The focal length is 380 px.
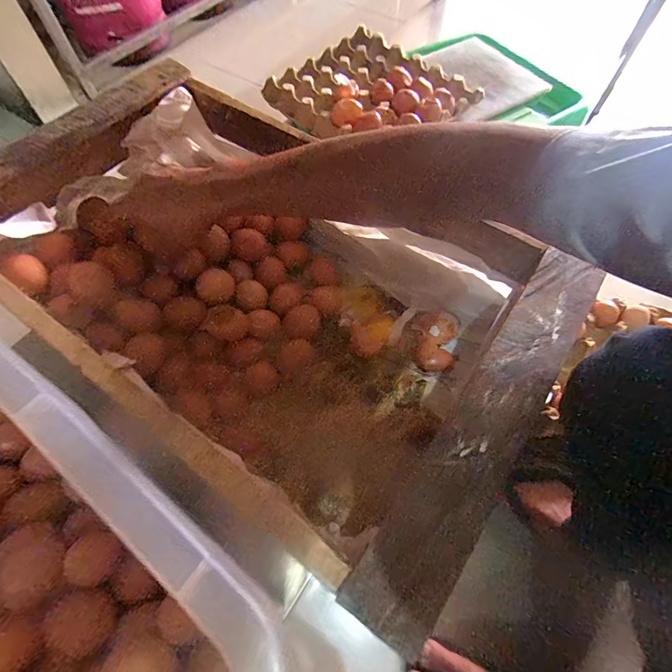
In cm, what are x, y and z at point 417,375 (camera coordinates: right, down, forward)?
(10.2, 4.9, 47.9)

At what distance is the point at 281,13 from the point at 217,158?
1.400 m

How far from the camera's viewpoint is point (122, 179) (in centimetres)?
50.1

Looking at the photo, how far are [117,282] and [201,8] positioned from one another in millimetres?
1403

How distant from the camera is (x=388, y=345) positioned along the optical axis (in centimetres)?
49.8

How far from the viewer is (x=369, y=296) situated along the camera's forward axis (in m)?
0.518

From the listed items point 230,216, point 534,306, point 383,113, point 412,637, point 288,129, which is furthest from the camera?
point 383,113

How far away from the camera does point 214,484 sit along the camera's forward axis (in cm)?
25.4

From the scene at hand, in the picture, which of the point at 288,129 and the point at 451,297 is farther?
the point at 451,297

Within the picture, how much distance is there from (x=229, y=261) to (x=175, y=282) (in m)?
0.073

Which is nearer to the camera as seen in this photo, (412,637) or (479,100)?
(412,637)

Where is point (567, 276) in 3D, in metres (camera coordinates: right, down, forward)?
(0.196, -0.051, 0.324)

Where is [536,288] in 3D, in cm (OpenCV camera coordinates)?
(17.1, -4.0, 32.5)

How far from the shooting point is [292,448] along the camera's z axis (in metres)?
0.426

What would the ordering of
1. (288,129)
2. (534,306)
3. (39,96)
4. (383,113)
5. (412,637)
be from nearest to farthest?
(412,637), (534,306), (288,129), (383,113), (39,96)

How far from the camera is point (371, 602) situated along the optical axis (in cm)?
21.6

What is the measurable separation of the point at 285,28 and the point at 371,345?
160.4cm

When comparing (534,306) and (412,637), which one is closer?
(412,637)

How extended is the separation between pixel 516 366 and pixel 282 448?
260 millimetres

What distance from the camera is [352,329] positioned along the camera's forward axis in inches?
19.81

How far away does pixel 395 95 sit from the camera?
0.667 metres

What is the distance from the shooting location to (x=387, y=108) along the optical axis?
64.5 cm

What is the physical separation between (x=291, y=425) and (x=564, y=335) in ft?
0.951
